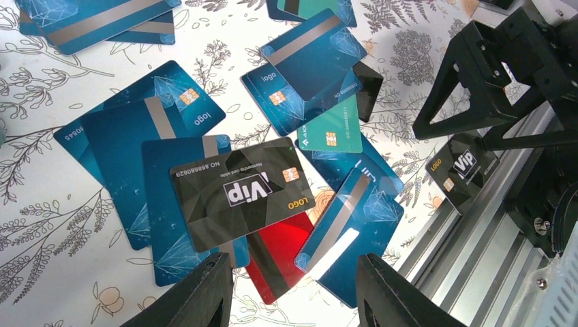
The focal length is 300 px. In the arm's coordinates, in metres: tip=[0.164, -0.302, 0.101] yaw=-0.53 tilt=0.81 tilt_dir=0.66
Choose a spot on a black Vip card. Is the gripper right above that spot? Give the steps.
Black Vip card: pixel (241, 189)
Spot straight below the gripper: (239, 262)
Error right in the image ≈ -0.001 m
Error up in the image ≈ 0.045 m
Image right, in the arm's axes = (cos(yaw), sin(yaw)) = (cos(-0.53), sin(-0.53)) = (0.863, -0.506)
Image up, in the arm's axes = (-sin(yaw), cos(yaw)) = (0.506, 0.863)
Move = error right * image right + error up * image up = -0.001 * (0.863, -0.506) + 0.045 * (0.506, 0.863) = (0.022, 0.039) m
New position = tip + move = (0.164, -0.302) + (0.022, 0.039) = (0.186, -0.263) m
Length of the move = sqrt(0.022^2 + 0.039^2) = 0.045 m
Lined up (within 0.02 m)? 0.045 >= 0.02, so no
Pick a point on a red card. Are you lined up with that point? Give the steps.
Red card: pixel (275, 242)
Spot straight below the gripper: (239, 262)
Error right in the image ≈ 0.023 m
Error up in the image ≈ 0.012 m
Image right, in the arm's axes = (cos(yaw), sin(yaw)) = (cos(-0.53), sin(-0.53)) = (0.863, -0.506)
Image up, in the arm's axes = (-sin(yaw), cos(yaw)) = (0.506, 0.863)
Move = error right * image right + error up * image up = 0.023 * (0.863, -0.506) + 0.012 * (0.506, 0.863) = (0.026, -0.001) m
New position = tip + move = (0.164, -0.302) + (0.026, -0.001) = (0.190, -0.303) m
Length of the move = sqrt(0.026^2 + (-0.001)^2) = 0.026 m
Lined up (within 0.02 m)? 0.026 >= 0.02, so no
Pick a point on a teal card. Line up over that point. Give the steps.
Teal card: pixel (330, 133)
Spot straight below the gripper: (239, 262)
Error right in the image ≈ 0.065 m
Error up in the image ≈ 0.094 m
Image right, in the arm's axes = (cos(yaw), sin(yaw)) = (cos(-0.53), sin(-0.53)) = (0.863, -0.506)
Image up, in the arm's axes = (-sin(yaw), cos(yaw)) = (0.506, 0.863)
Move = error right * image right + error up * image up = 0.065 * (0.863, -0.506) + 0.094 * (0.506, 0.863) = (0.104, 0.048) m
New position = tip + move = (0.164, -0.302) + (0.104, 0.048) = (0.268, -0.254) m
Length of the move = sqrt(0.104^2 + 0.048^2) = 0.115 m
Lined up already (within 0.02 m)? 0.115 >= 0.02, so no
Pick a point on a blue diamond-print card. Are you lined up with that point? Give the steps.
Blue diamond-print card: pixel (352, 234)
Spot straight below the gripper: (239, 262)
Error right in the image ≈ 0.080 m
Error up in the image ≈ 0.018 m
Image right, in the arm's axes = (cos(yaw), sin(yaw)) = (cos(-0.53), sin(-0.53)) = (0.863, -0.506)
Image up, in the arm's axes = (-sin(yaw), cos(yaw)) = (0.506, 0.863)
Move = error right * image right + error up * image up = 0.080 * (0.863, -0.506) + 0.018 * (0.506, 0.863) = (0.078, -0.025) m
New position = tip + move = (0.164, -0.302) + (0.078, -0.025) = (0.242, -0.327) m
Length of the move = sqrt(0.078^2 + (-0.025)^2) = 0.082 m
Lined up (within 0.02 m)? 0.082 >= 0.02, so no
